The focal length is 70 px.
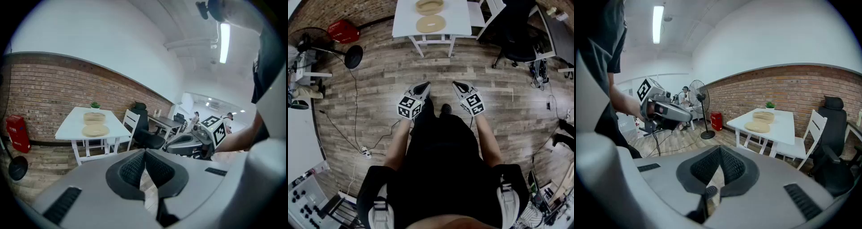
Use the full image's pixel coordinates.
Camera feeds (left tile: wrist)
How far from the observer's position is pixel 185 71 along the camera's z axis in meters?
2.583

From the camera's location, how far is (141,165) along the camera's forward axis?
90 millimetres

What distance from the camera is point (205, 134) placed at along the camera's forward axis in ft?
0.554

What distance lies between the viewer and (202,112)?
14.672 feet

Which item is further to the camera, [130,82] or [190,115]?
[190,115]

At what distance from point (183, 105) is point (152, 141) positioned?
3518 millimetres

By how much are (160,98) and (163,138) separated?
1312mm

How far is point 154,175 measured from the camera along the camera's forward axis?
0.079m

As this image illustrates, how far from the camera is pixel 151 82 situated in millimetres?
1520

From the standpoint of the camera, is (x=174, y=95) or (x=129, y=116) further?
(x=174, y=95)

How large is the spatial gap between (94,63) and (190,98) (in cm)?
529.9

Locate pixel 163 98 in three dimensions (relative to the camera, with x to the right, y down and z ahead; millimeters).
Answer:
(684, -571, 2296)

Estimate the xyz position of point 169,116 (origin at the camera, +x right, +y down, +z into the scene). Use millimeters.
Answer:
(1132, 98, 2926)

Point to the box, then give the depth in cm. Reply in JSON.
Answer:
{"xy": [94, 117], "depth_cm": 52.8}

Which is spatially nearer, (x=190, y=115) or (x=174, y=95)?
(x=174, y=95)

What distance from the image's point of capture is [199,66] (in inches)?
74.02

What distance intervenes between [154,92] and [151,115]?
0.675m

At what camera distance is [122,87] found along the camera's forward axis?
4.082 ft
